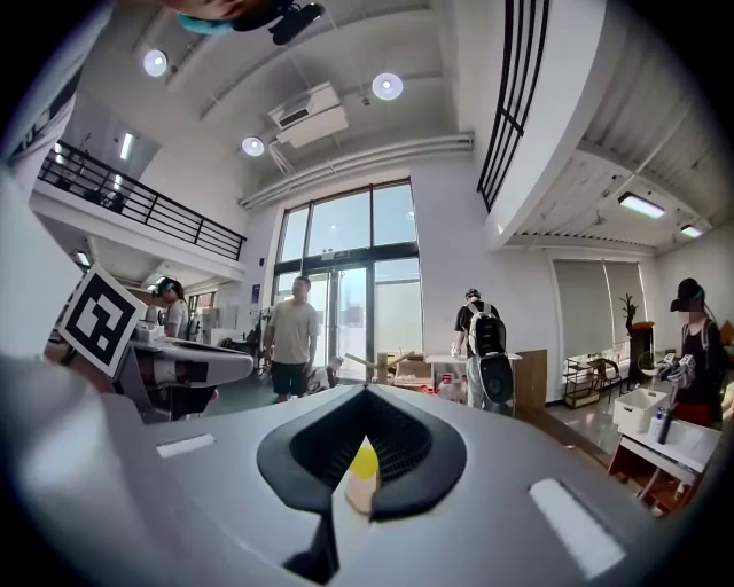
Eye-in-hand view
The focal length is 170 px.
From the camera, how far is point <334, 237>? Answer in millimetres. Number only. 3828
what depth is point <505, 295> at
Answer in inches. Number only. 91.8
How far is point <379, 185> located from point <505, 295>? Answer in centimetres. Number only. 356.1
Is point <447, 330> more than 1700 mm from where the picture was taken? Yes
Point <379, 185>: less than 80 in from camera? No
